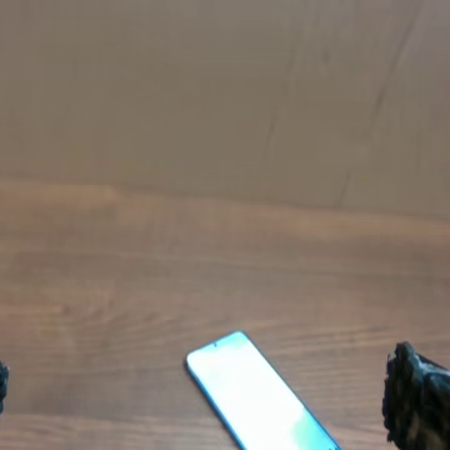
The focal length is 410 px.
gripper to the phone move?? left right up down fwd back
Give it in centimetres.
right: 6.3 cm, down: 24.6 cm, forward: 18.1 cm

